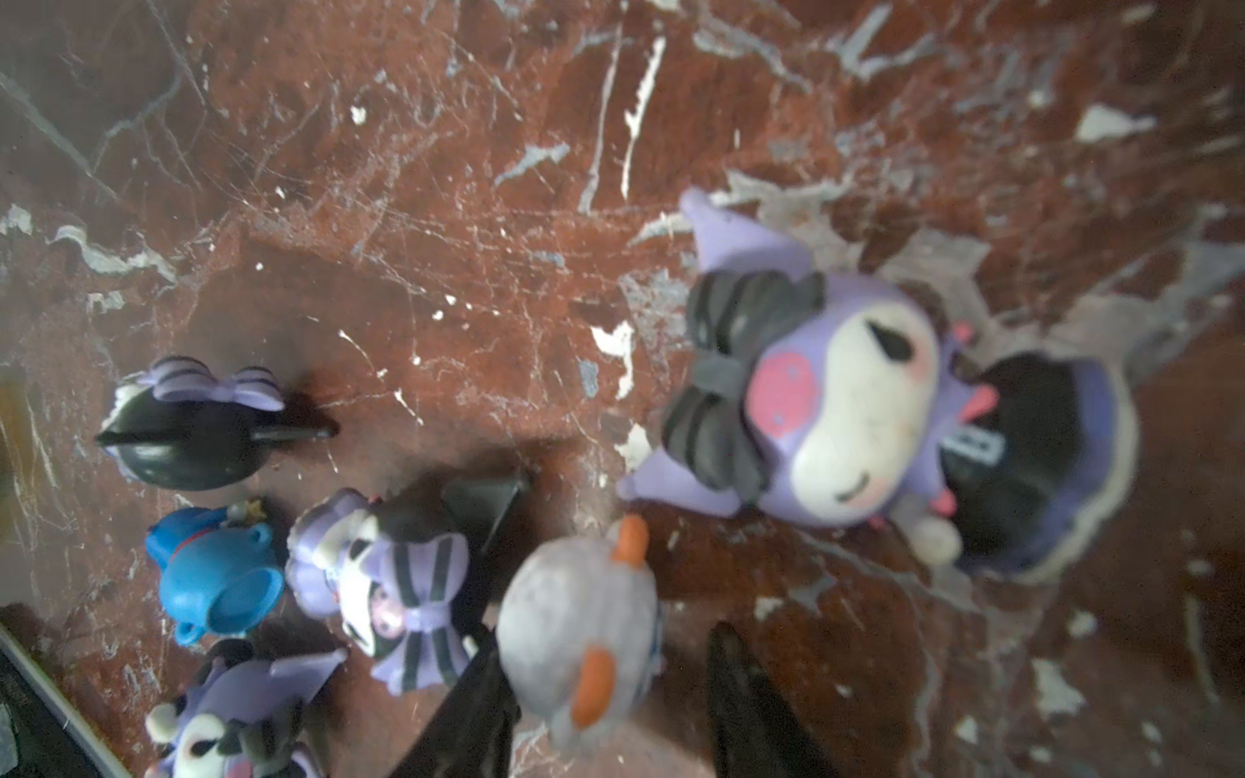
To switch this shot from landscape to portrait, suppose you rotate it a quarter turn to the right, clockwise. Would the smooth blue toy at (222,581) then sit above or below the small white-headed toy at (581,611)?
Above.
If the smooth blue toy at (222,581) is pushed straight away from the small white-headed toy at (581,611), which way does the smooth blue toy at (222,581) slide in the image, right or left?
Left.
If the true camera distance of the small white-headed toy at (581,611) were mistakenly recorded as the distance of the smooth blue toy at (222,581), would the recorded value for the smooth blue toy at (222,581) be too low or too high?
Too low.
